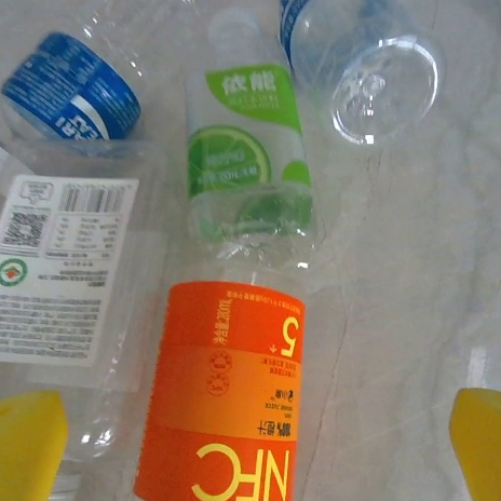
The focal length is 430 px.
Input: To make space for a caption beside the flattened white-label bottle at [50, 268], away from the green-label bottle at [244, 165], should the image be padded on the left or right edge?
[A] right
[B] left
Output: [B]
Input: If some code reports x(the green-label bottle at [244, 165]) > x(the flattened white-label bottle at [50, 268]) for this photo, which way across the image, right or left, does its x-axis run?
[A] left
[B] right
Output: [B]
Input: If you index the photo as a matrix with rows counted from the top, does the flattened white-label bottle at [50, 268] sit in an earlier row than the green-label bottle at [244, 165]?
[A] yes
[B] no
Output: [B]
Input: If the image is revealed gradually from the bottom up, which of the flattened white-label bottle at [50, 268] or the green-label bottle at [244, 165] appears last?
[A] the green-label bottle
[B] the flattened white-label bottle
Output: [A]
